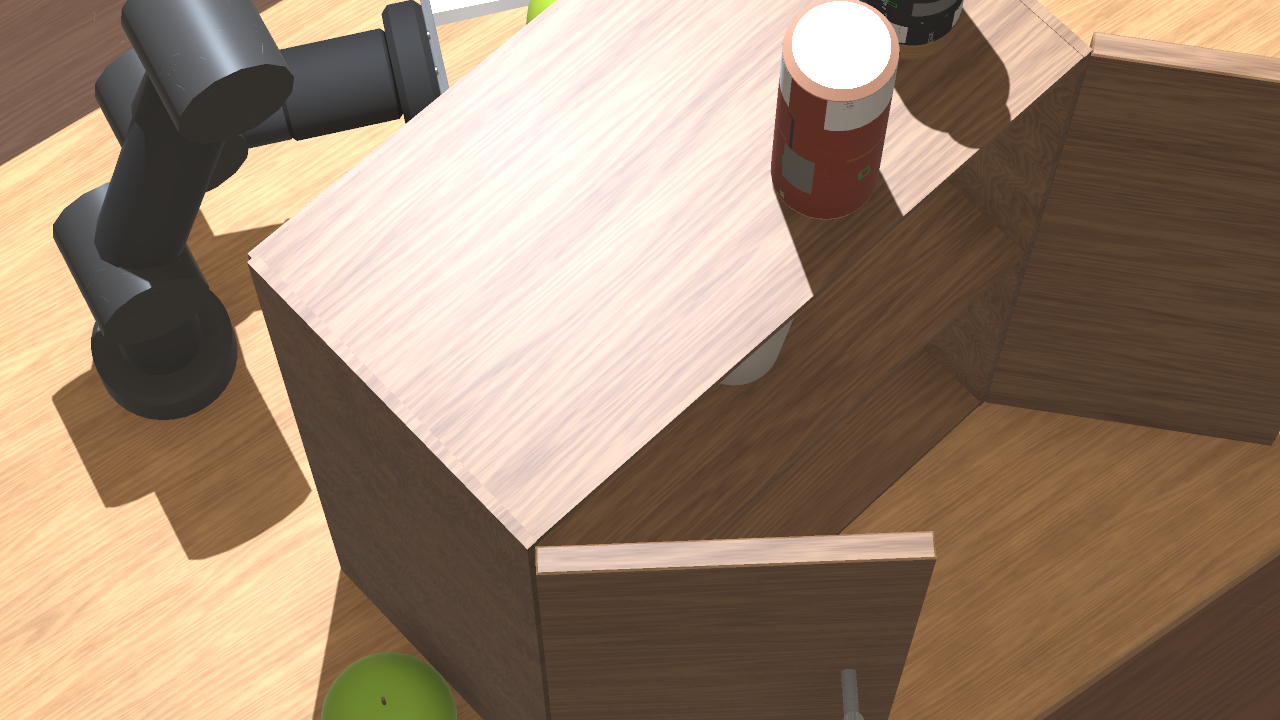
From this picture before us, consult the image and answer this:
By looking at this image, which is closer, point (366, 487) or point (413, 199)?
point (413, 199)

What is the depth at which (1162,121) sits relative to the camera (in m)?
1.508

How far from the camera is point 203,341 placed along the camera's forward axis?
1.883 metres

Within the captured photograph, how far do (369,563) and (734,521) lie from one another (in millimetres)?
252

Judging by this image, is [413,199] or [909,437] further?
[909,437]

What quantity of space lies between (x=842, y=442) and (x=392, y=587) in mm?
325

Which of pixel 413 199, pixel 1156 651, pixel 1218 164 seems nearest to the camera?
pixel 413 199

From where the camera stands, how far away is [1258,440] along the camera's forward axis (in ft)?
6.185

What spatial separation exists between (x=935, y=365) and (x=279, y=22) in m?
0.516

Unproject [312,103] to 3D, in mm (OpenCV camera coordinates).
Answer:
(-201, -157, 1776)

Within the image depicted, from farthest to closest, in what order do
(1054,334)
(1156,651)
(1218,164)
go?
(1156,651), (1054,334), (1218,164)

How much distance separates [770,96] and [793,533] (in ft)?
1.585

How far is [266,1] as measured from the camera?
2.766 meters

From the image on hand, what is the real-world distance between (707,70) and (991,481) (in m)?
0.523

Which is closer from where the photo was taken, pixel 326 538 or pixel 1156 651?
pixel 326 538

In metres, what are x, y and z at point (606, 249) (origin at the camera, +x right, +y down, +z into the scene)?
(-0.016, -0.054, 1.416)

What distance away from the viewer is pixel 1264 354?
5.770ft

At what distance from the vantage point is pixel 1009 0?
1.468 metres

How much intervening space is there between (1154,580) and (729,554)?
0.581 metres

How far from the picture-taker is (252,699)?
71.98 inches

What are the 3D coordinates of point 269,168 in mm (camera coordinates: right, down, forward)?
(-252, -130, 1969)

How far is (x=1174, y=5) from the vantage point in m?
2.017

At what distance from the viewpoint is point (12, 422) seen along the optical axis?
74.76 inches
